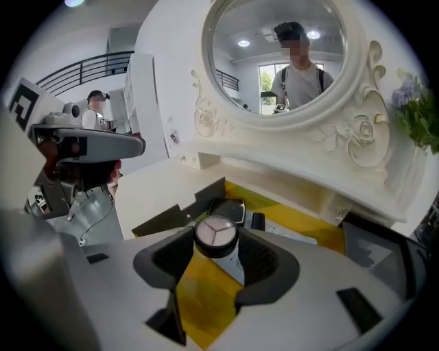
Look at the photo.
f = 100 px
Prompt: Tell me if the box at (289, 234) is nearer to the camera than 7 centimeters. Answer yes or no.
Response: No

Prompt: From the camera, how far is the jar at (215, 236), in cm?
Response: 9.4 centimeters

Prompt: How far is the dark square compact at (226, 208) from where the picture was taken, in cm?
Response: 17.9 centimeters

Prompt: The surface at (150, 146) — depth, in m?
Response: 1.054 meters

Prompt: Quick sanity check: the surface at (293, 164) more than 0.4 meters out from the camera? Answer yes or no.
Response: No

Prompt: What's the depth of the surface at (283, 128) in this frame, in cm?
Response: 22.4 centimeters

